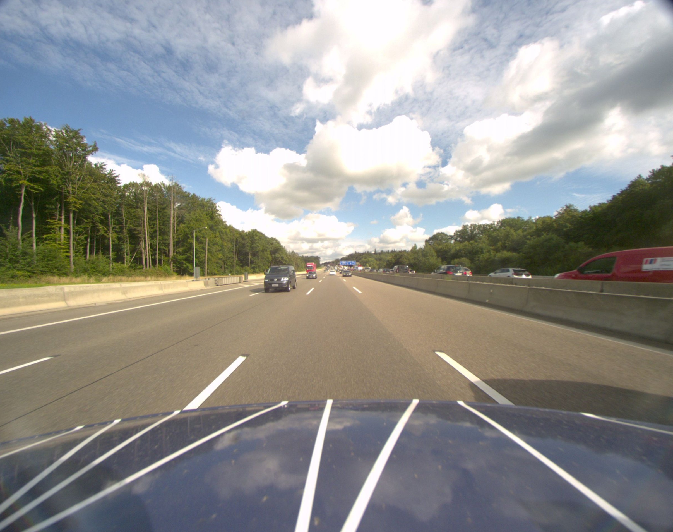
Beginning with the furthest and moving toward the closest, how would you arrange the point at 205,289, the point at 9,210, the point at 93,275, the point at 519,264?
the point at 9,210 > the point at 519,264 > the point at 93,275 > the point at 205,289

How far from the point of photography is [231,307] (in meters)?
11.9

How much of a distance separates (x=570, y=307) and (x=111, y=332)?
1064 cm

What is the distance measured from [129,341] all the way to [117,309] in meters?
8.15

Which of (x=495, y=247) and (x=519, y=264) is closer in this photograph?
(x=519, y=264)

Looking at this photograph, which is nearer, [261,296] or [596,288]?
[596,288]

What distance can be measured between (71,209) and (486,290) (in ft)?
223

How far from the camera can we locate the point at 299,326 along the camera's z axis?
7.51 m

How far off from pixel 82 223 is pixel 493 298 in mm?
86814

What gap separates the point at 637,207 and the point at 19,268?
82496mm

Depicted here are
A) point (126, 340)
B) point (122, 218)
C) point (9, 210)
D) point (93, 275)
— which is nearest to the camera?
point (126, 340)

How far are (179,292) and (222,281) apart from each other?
790 cm

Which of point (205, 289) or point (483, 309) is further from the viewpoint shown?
point (205, 289)

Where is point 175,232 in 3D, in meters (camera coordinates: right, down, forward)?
(-47.60, -9.90, 74.15)

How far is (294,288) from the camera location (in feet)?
70.7

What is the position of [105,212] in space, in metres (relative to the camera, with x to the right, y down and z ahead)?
(-56.95, -13.04, 61.35)

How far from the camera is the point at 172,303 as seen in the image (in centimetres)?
1386

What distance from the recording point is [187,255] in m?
66.3

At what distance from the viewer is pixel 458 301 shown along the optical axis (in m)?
12.1

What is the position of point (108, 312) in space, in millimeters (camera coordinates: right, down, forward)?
(-10532, 2142, 11382)

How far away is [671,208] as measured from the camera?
39.1m

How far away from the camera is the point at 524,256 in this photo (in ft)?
158

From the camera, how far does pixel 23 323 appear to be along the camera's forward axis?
892 cm
